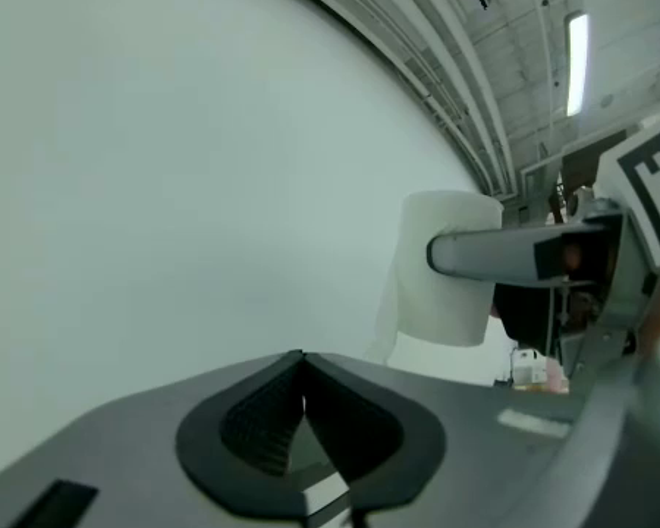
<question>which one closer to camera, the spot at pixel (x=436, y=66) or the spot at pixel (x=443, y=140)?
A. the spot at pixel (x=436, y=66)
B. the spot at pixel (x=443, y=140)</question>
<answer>A</answer>
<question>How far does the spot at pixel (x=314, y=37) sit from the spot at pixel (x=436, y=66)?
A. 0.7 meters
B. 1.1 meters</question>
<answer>B</answer>
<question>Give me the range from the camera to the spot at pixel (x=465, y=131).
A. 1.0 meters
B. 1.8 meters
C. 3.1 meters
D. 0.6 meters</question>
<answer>B</answer>
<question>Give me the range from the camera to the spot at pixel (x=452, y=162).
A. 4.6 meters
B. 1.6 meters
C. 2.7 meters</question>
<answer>B</answer>
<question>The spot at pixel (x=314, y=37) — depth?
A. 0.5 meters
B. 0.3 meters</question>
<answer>A</answer>
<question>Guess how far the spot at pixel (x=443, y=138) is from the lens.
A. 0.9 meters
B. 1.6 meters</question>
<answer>B</answer>
